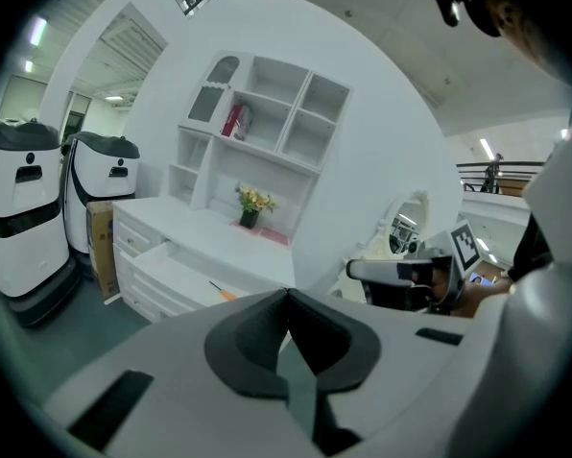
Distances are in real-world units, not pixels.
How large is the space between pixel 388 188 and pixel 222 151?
1.388 m

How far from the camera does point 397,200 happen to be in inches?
42.39

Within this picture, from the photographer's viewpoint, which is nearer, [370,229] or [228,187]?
[228,187]

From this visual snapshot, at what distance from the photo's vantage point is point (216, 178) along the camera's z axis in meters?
1.030

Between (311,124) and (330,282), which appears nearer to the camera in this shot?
(311,124)

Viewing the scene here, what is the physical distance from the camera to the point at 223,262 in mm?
553

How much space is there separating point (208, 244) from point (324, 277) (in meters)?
1.039

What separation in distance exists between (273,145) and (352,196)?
2.441ft

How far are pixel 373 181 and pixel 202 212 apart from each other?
135.7 centimetres

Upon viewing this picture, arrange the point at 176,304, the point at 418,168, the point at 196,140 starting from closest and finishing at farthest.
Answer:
1. the point at 176,304
2. the point at 196,140
3. the point at 418,168

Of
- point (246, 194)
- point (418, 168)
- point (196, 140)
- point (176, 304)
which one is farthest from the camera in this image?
point (418, 168)

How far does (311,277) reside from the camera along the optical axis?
1273 mm

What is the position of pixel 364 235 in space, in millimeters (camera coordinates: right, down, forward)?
(688, 63, 1185)

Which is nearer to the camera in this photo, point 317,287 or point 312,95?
point 312,95

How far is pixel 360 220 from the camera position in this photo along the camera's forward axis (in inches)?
45.17

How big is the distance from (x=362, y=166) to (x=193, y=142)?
1362 millimetres

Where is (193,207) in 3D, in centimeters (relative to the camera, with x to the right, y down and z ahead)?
(-62.5, -13.8, 87.7)

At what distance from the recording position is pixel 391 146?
3.204ft

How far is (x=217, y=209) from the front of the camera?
42.88 inches

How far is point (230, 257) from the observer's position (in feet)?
1.961

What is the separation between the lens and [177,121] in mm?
883

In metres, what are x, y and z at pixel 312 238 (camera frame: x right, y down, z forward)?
(0.217, 0.080, 1.178)

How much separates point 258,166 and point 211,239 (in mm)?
657
